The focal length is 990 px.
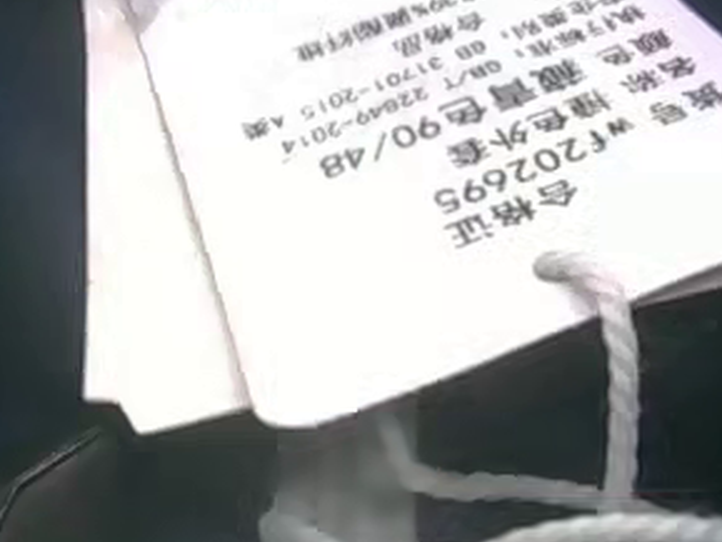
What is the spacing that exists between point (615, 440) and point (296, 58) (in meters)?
0.058

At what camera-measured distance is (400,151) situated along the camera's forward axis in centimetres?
10.4

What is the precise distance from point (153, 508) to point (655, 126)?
6.3cm

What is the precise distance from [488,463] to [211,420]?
0.090 feet

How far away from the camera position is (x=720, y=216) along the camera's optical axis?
96 millimetres

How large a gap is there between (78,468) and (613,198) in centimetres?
5.6

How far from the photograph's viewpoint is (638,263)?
0.092 m

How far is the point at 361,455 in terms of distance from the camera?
0.301 ft

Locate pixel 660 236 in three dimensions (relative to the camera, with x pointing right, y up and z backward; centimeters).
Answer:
(2.8, 0.3, -9.4)

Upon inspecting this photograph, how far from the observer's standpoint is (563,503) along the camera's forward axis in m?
0.089

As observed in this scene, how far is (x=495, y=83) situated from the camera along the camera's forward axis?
0.351 ft

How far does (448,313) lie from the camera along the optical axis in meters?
0.093

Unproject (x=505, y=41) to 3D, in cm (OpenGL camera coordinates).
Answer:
(1.6, 2.5, -11.1)

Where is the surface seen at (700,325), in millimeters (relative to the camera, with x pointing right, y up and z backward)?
(33, -5, -95)

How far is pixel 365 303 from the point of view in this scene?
9.5 cm

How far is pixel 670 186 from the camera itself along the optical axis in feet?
0.319

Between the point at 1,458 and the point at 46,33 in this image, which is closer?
the point at 1,458

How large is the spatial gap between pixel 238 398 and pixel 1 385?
2.6 cm

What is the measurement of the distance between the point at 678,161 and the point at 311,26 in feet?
0.151
